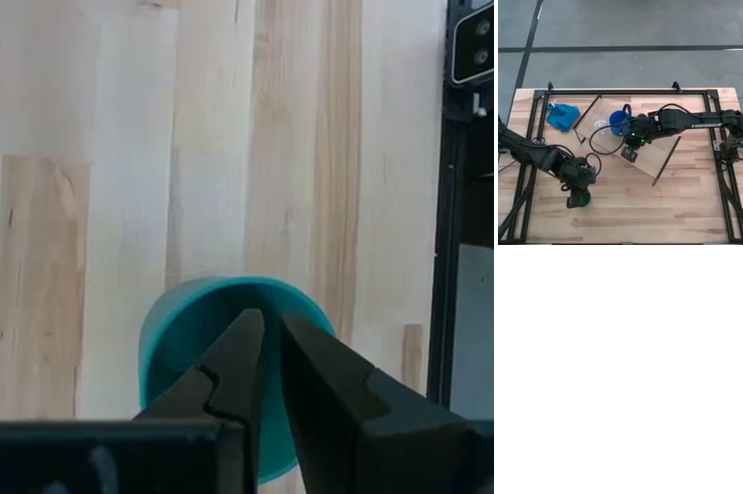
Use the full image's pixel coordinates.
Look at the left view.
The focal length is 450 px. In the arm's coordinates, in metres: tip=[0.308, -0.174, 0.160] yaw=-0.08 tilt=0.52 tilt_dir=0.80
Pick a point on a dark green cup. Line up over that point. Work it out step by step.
Dark green cup: at (278, 426)
Where the gripper would land: (162, 296)
Offset right in the picture ~ 0.034 m
Offset up in the picture ~ -0.050 m
Picture right, in the arm's axes = (cos(yaw), sin(yaw)) = (cos(-0.08), sin(-0.08)) = (0.997, -0.080)
Picture up, in the arm's axes = (-sin(yaw), cos(yaw)) = (0.080, 0.997)
Move = offset right * picture right + offset up * picture up = 0.034 * (0.997, -0.080) + (-0.050) * (0.080, 0.997) = (0.030, -0.053) m
New position = tip + move = (0.308, -0.174) + (0.030, -0.053) = (0.338, -0.227) m
Length of the move = sqrt(0.030**2 + (-0.053)**2) = 0.061 m
Already lined up (within 0.02 m)? 0.061 >= 0.02, so no
